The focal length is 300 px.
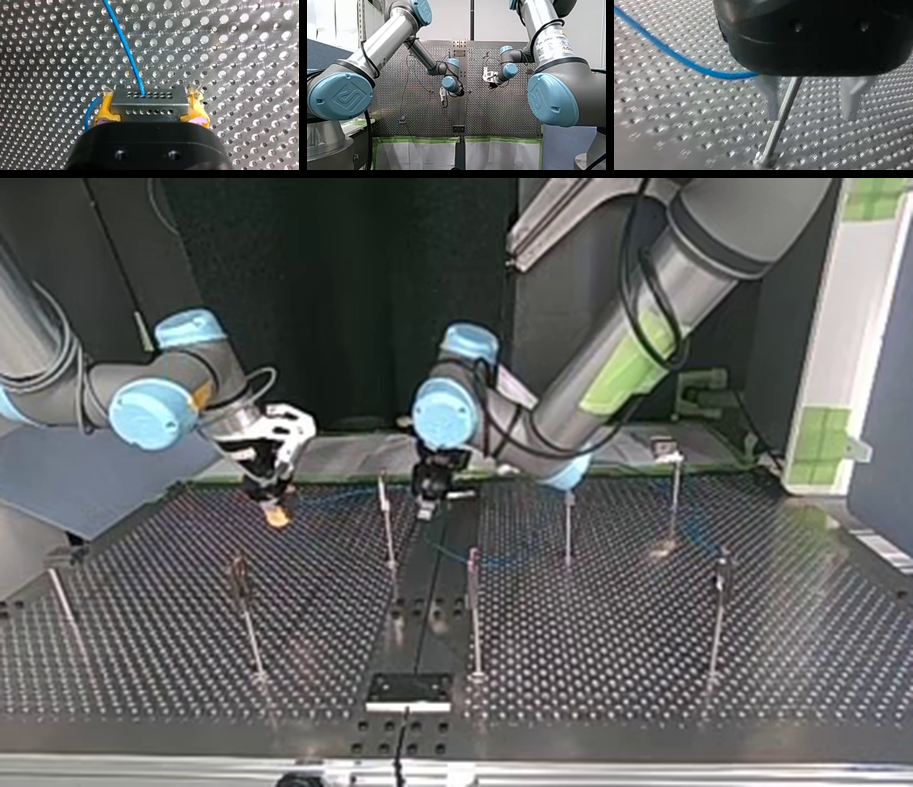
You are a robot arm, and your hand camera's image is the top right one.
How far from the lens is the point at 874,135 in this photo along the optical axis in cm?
33.2

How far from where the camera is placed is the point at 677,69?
33.3cm

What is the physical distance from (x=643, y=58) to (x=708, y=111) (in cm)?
10.6

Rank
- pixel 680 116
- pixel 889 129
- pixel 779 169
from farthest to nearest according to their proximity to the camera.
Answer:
pixel 889 129 > pixel 680 116 > pixel 779 169

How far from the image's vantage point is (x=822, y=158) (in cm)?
27.1

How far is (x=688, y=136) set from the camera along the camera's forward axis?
9.83 inches

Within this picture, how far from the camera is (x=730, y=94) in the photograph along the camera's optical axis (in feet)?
1.045

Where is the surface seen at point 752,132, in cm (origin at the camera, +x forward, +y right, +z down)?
(27.5, -1.0, 4.4)

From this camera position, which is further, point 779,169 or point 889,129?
point 889,129

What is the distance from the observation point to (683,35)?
41.2 cm

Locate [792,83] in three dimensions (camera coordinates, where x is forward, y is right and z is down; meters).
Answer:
(0.211, 0.021, -0.001)

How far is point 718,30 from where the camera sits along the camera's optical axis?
0.456 meters

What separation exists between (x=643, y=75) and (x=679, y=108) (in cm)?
6.0

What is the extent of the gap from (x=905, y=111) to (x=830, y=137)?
16.6 cm

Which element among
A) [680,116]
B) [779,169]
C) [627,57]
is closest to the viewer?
[779,169]

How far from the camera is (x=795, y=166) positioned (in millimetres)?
253

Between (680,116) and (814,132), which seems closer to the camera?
(680,116)

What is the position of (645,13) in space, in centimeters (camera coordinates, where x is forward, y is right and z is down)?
(43.4, -16.3, -9.9)

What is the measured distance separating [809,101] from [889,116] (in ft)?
0.384

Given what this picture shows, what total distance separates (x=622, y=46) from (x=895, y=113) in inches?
13.65

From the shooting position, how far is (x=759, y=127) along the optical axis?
285 mm

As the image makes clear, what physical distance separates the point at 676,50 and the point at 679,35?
4.5cm

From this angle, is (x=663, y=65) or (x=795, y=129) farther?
(x=663, y=65)
